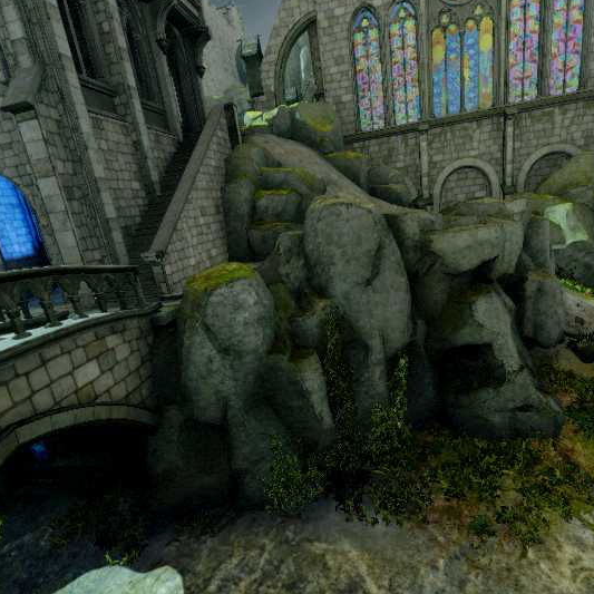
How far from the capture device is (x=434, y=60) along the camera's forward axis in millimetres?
51738

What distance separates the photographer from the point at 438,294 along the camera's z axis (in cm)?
1151

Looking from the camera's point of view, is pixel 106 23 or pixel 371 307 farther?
pixel 106 23

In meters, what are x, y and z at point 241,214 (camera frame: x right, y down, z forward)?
(-2.49, -3.66, 16.12)

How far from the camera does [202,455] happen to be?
9860mm

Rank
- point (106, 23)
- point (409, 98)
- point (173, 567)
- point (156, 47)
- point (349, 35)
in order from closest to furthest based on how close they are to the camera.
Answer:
point (173, 567)
point (106, 23)
point (156, 47)
point (349, 35)
point (409, 98)

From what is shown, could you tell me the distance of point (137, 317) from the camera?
29.8 feet

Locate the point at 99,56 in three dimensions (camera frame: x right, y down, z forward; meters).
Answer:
(-7.21, -8.77, 13.43)

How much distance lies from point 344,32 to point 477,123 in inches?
388

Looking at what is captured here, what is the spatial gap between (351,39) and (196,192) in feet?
53.1

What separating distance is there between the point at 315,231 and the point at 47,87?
350 inches

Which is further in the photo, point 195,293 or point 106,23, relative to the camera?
point 106,23

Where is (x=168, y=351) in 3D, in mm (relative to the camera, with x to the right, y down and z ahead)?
(-3440, 1481, 9548)

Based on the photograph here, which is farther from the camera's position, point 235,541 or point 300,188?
point 300,188

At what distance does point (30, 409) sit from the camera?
625cm

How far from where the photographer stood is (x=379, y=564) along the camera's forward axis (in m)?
8.33

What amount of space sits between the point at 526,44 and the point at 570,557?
123 feet

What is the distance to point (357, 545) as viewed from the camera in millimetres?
8849

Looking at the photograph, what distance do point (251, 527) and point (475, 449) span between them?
7.17m

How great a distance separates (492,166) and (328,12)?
13.8 m

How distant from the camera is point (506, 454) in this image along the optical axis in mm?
10361

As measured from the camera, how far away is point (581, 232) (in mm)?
18305

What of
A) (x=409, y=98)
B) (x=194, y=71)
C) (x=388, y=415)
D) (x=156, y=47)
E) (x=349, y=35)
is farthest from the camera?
(x=409, y=98)
